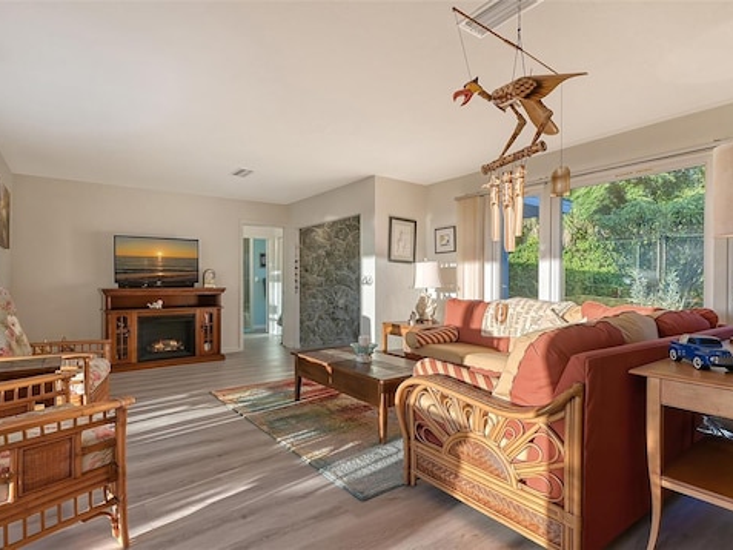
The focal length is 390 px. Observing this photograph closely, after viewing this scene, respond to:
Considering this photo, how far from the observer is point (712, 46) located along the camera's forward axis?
2.37m

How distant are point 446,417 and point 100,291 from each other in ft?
15.8

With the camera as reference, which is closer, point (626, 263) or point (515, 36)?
point (515, 36)

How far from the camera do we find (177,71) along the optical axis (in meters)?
2.26

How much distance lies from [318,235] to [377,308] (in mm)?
1691

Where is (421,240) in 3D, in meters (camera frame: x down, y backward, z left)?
(-0.46, -5.34, -0.71)

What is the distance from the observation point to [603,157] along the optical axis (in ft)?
12.5

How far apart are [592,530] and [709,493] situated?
0.41 meters

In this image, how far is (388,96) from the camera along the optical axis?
2760 millimetres

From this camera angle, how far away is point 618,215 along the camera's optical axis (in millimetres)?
3854

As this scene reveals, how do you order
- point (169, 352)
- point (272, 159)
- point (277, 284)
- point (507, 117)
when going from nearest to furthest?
point (507, 117)
point (272, 159)
point (169, 352)
point (277, 284)

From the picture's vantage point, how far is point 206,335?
5246mm

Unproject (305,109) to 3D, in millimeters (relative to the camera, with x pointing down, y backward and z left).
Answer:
(-1245, -2900, 477)

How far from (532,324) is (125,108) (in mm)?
3781

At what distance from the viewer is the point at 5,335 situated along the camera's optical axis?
2460 millimetres

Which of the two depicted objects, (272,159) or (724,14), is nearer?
(724,14)

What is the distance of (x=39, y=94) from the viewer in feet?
7.96

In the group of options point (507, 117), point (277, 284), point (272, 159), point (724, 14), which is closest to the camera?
point (724, 14)

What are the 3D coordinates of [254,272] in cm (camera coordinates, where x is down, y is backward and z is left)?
(-5, -826, 248)

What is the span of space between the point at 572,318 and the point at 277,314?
5.61 metres

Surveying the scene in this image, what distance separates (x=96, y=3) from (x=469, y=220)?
4.03 metres

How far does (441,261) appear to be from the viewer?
5195mm
